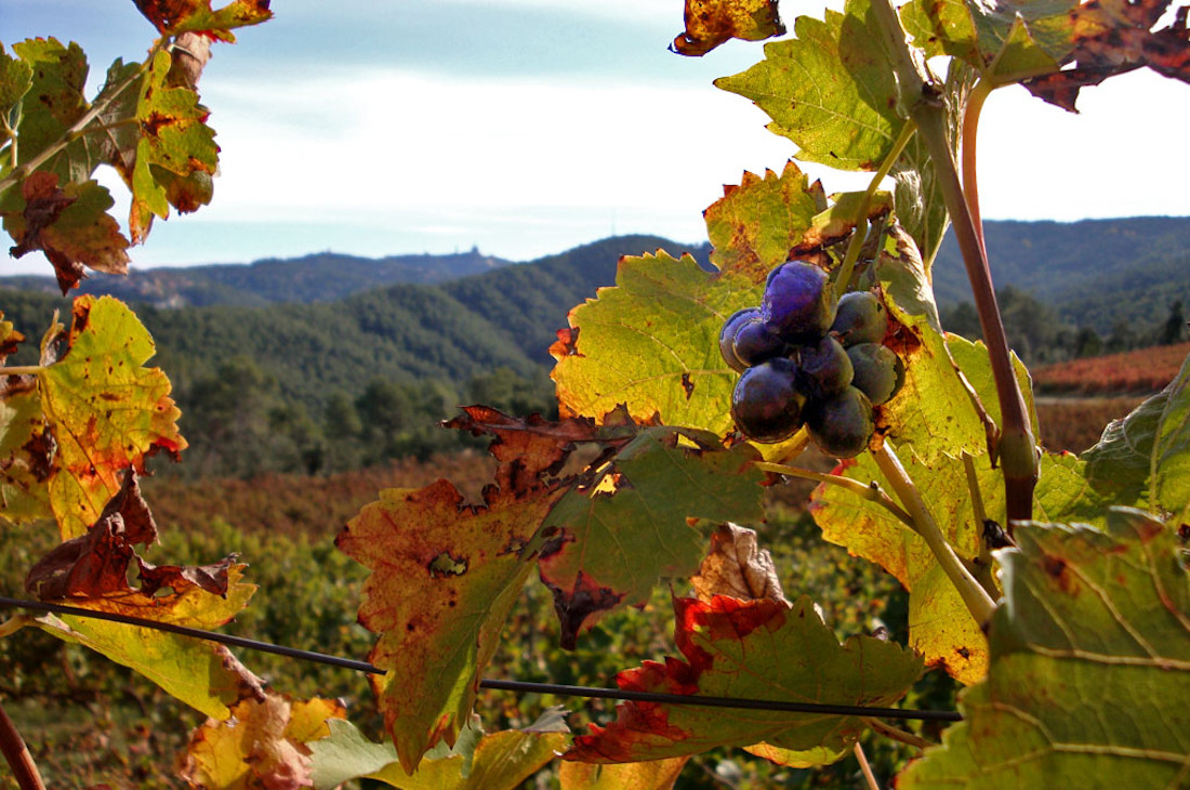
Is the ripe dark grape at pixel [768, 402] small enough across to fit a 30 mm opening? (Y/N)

Y

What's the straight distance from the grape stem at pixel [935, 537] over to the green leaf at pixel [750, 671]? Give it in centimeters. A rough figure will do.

The real-world distance between the grape stem at pixel [935, 537] and the green leaf at pixel [750, 671] is approximately 5 cm.

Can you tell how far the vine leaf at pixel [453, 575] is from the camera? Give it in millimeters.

The estimated depth of the vine leaf at pixel [453, 575] from the camera is 263 mm.

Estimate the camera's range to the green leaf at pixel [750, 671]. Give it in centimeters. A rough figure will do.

The depth of the green leaf at pixel [750, 671] is 27 cm.

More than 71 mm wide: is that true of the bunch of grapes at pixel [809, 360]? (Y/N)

N

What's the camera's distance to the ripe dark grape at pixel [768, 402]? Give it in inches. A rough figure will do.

From where the picture was taken, the ripe dark grape at pixel [768, 402] is about 10 in away.

